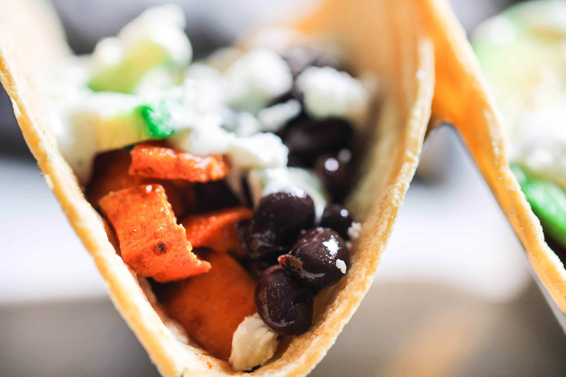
Question: Measure the straight-line distance from the black bean seen at 279,221 to the diced avocado piece seen at 121,120. Roughly is fine.
Answer: 3 cm

Question: Can you tell how far the orange sweet potato piece seen at 150,234 is from the camera? Roughly is fine.
Answer: 8 cm

Question: depth of the black bean seen at 279,221
Roughly is fine.
Answer: 8 cm

Question: Depth estimate for point 331,258, please. Roughly is fine.
Answer: 8 cm

Question: In this picture, how far from the camera is the diced avocado piece seen at 121,120? Roughly is fine.
Answer: 9 cm

Question: From this vantage point, how far off is point 293,229? Roughly is fine.
Answer: 9 cm

